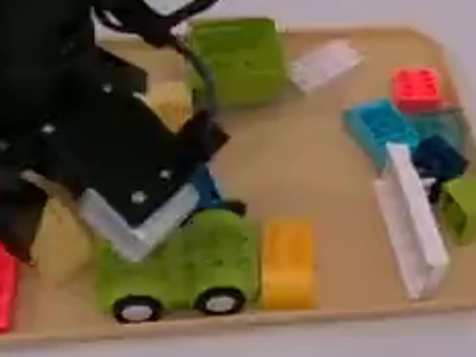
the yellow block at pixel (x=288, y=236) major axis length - 57 mm
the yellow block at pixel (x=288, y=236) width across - 31 mm
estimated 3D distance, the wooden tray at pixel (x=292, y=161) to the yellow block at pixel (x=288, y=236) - 86 mm
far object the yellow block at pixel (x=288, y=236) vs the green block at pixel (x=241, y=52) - The green block
